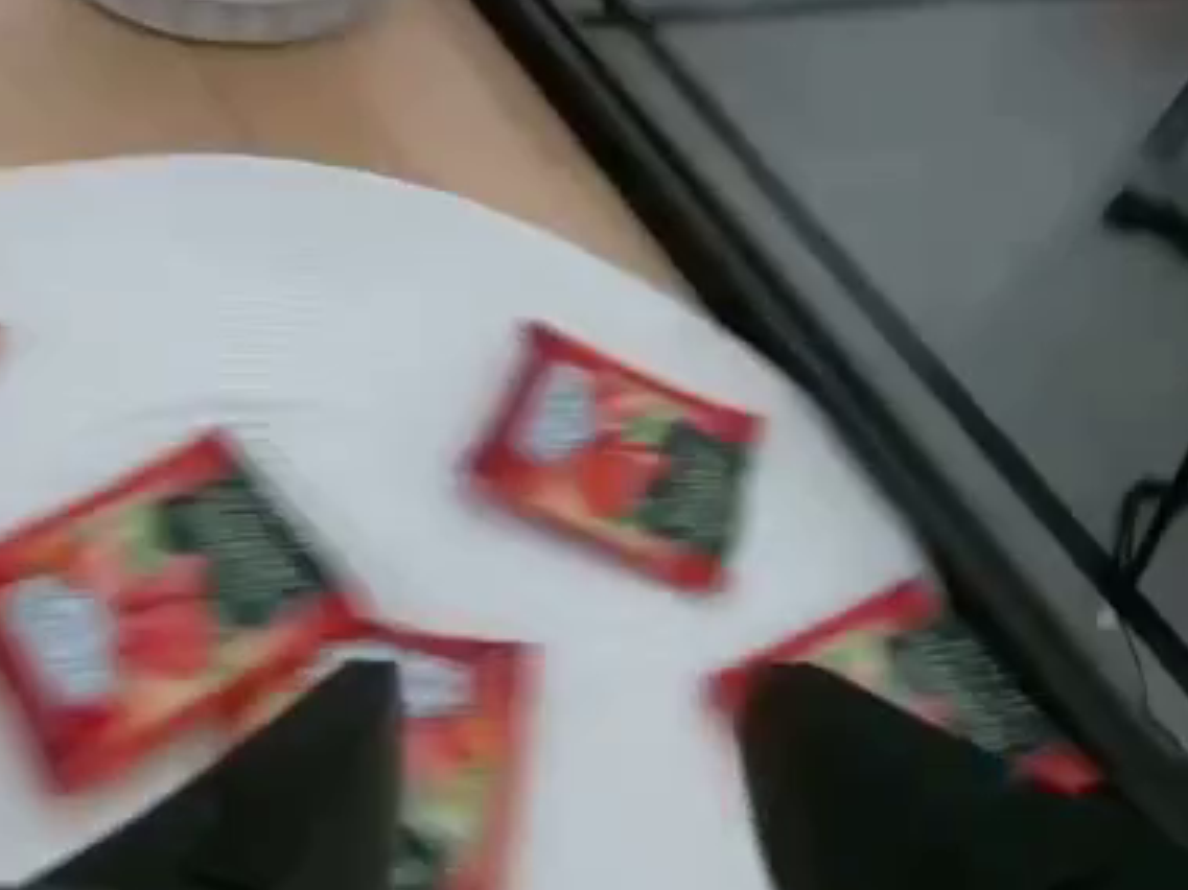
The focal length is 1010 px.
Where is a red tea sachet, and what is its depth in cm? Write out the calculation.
Position in the image: (152, 600)
Edge pixels: (4, 681), (293, 530)
Apparent size = sqrt((293 - 4)^2 + (681 - 530)^2) = 326 px
Real size ≈ 7.1 cm
Distance = focal length * real size / apparent size = 1010 * 7.1 / 326 = 22.0 cm
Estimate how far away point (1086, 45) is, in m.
2.381
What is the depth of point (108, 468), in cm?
25.0
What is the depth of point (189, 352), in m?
0.275
